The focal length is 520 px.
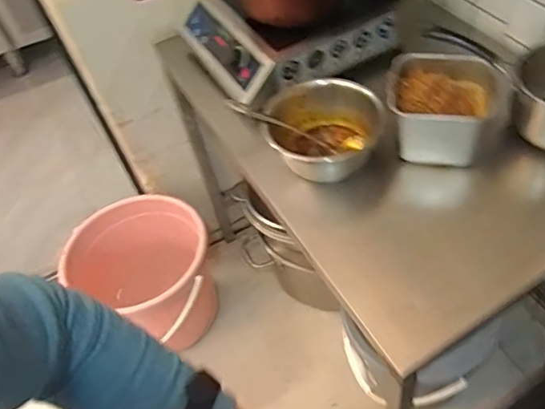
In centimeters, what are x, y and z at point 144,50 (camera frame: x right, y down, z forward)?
(-27.8, -34.8, 120.7)

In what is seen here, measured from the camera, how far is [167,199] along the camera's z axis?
1406 millimetres

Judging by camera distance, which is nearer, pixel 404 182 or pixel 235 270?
pixel 404 182

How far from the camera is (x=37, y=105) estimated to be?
2.27 meters

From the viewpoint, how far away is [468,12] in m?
1.04

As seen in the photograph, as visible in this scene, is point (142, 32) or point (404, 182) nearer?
point (404, 182)

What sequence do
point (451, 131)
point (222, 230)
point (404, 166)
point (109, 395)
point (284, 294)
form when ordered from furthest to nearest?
1. point (222, 230)
2. point (284, 294)
3. point (404, 166)
4. point (451, 131)
5. point (109, 395)

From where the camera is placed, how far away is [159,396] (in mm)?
418

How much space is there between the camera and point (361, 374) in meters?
1.21

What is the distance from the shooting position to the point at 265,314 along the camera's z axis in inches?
59.79

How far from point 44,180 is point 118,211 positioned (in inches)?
27.59

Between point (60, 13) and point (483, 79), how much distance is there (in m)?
0.84

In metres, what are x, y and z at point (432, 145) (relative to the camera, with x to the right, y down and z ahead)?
(0.252, -0.093, 0.782)

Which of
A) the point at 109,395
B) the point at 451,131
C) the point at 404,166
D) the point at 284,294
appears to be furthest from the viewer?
the point at 284,294

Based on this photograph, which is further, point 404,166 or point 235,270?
point 235,270

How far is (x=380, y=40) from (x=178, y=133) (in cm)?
62.4

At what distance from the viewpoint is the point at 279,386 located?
1.40m

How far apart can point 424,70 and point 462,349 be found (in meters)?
0.57

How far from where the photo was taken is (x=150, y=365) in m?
0.42

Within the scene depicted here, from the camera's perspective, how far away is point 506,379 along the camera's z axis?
4.120ft

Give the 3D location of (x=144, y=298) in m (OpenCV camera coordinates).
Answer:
(-0.278, 0.209, 1.234)

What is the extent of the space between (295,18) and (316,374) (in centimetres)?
89.4

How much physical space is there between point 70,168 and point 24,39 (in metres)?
0.65
